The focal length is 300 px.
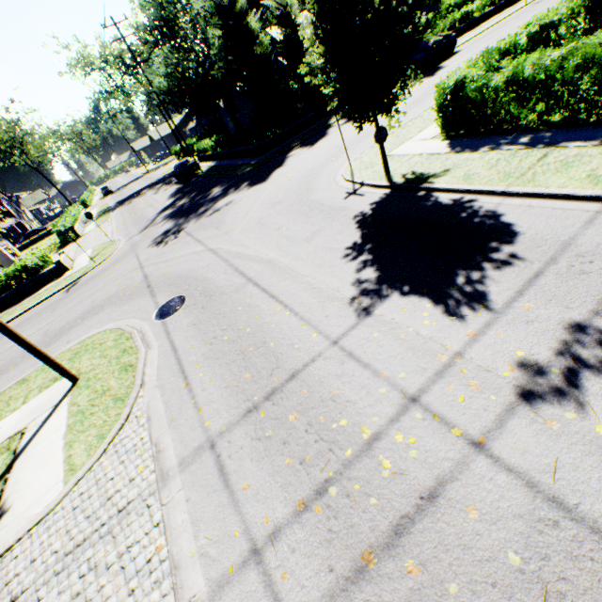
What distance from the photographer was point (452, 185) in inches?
316

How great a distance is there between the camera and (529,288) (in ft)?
15.8

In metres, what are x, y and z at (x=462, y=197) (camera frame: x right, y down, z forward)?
(4.10, -2.64, 7.65)

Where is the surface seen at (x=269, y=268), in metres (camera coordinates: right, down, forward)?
(-0.93, -0.96, 8.86)

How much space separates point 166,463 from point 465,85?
12582 mm

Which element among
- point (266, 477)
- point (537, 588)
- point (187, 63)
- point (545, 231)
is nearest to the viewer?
point (537, 588)

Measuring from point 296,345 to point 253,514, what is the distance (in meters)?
2.82

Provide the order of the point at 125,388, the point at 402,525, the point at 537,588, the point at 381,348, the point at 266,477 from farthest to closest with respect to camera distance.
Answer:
the point at 125,388 > the point at 381,348 > the point at 266,477 > the point at 402,525 > the point at 537,588

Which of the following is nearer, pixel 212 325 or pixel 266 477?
pixel 266 477

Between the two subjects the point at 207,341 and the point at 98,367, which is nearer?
the point at 207,341

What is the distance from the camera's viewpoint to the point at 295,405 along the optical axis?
4867mm

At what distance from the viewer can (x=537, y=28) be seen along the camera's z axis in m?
10.8

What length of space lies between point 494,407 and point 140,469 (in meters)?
5.51

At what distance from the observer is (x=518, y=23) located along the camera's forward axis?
74.7 feet

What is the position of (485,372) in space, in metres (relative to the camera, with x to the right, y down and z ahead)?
(2.50, 0.97, 4.07)

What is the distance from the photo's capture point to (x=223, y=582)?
11.3 feet

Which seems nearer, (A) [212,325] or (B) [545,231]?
(B) [545,231]

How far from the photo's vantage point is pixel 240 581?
339 cm

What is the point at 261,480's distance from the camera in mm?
4164

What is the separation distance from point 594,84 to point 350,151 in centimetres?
922

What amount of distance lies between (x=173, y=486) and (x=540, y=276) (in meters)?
6.70

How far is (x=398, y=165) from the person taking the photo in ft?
35.0

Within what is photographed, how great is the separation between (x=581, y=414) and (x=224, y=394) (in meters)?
5.16
